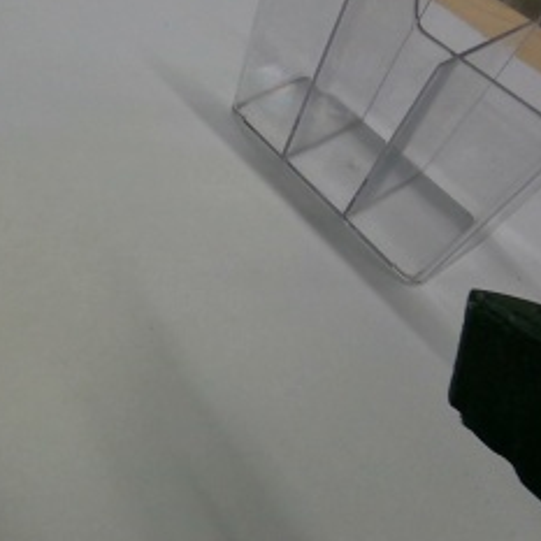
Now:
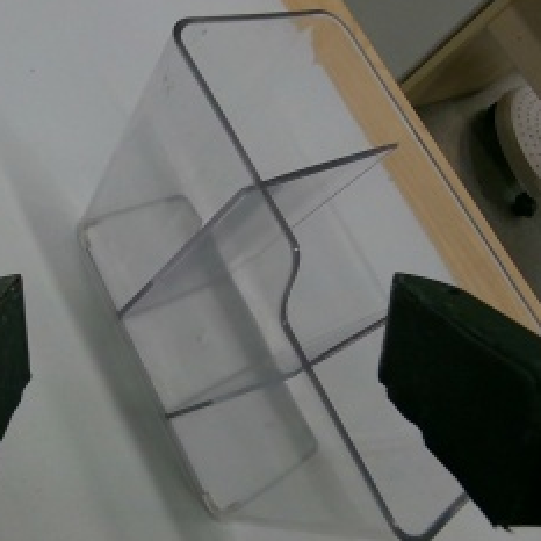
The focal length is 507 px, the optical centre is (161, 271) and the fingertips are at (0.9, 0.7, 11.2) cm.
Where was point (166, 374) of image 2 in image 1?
[333, 191]
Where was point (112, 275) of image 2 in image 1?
[268, 133]
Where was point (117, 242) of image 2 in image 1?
[263, 113]
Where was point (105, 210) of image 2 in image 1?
[248, 95]
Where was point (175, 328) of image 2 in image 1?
[330, 160]
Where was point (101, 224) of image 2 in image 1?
[248, 104]
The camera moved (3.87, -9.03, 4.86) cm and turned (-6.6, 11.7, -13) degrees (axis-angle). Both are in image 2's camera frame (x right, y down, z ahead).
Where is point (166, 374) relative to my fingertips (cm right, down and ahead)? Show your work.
Same point in image 1: (333, 191)
Lens distortion: small
Without the rotation = (333, 191) rotated by (6.6, -11.7, 13) degrees = (246, 164)
Shift in y = 164 - 374 = -210 px
Pixels from centre = 164 - 271 = -107 px
Depth = (focal length * move down - pixels from centre * move ahead) / shift = (507 * (-9.03) - (-107) * 4.86) / (-210) = (-4578.21 - (-520.02)) / (-210) = -4058.19 / (-210) = 19.3 cm
Right of the camera = (x - centre x) * depth / focal length = (166 - 161) * 19.3 / 507 = 0.2 cm
Down from the camera = (y - centre y) * depth / focal length = (374 - 271) * 19.3 / 507 = 3.9 cm
From the fingertips = (right, down, depth) - fingertips = (0.2, 3.9, 19.3) - (0.9, 0.7, 11.2) = (-0.7, 3.2, 8.1) cm
Between the fingers? no
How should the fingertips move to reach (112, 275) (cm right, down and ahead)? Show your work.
Same point in image 1: (268, 133)
Lens distortion: small
Without the rotation = (268, 133) rotated by (6.6, -11.7, 13) degrees = (201, 90)
Shift in y = 90 - 275 = -185 px
Pixels from centre = 90 - 271 = -181 px
Depth = (focal length * move down - pixels from centre * move ahead) / shift = (507 * (-9.03) - (-181) * 4.86) / (-185) = (-4578.21 - (-879.66)) / (-185) = -3698.55 / (-185) = 20.0 cm
Right of the camera = (x - centre x) * depth / focal length = (112 - 161) * 20.0 / 507 = -1.9 cm
Down from the camera = (y - centre y) * depth / focal length = (275 - 271) * 20.0 / 507 = 0.2 cm
From the fingertips = (right, down, depth) - fingertips = (-1.9, 0.2, 20.0) - (0.9, 0.7, 11.2) = (-2.8, -0.5, 8.8) cm
Between the fingers? no
